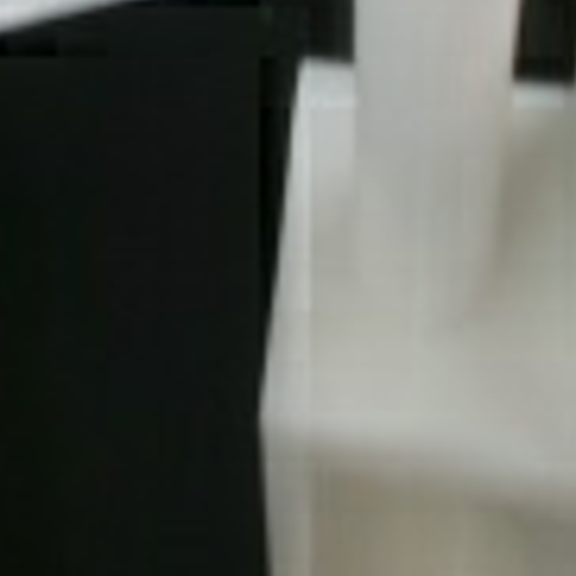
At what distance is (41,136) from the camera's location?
0.698ft

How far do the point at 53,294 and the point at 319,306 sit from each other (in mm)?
106

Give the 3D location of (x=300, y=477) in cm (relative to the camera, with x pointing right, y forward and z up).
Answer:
(0.1, 10.4, -1.1)

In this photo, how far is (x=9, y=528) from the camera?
17.7 cm

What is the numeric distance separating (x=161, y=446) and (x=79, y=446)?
0.050 feet

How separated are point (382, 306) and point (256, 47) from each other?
4.86 inches

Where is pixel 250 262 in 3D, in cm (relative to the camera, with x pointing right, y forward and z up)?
(-0.8, 19.7, 0.3)

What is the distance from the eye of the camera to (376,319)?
10.2 cm

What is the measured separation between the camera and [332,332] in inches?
4.02

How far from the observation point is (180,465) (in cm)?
18.0

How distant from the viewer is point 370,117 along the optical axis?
93mm

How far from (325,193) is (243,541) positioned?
73mm

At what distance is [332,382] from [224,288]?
0.10m

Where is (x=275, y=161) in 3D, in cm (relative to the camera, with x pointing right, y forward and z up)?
(-0.3, 20.7, 1.5)

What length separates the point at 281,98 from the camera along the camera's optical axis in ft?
0.70

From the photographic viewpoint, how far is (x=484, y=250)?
3.92 inches

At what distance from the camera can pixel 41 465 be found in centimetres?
18.1

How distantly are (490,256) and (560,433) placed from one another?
1.2 centimetres

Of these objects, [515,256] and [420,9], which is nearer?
[420,9]
